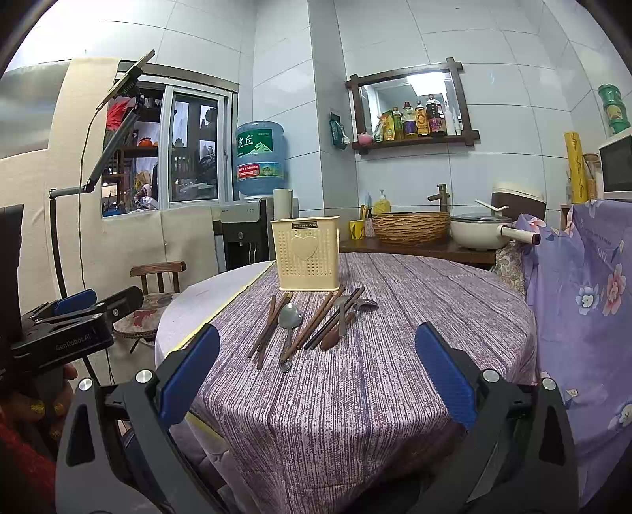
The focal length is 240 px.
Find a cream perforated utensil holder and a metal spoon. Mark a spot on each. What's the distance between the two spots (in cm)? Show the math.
Cream perforated utensil holder: at (306, 243), depth ~ 49.7 cm
Metal spoon: at (290, 318), depth ~ 36.0 cm
Difference across the image ~ 12.1 cm
Depth difference = 49.7 - 36.0 = 13.7 cm
Straight-line distance = sqrt(difference across the image**2 + depth difference**2) = sqrt(12.1**2 + 13.7**2) = 18.3 cm
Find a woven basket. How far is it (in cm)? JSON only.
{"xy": [394, 227], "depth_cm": 97.4}
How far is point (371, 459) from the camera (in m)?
0.162
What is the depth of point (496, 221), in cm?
70.8
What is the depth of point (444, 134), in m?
1.024
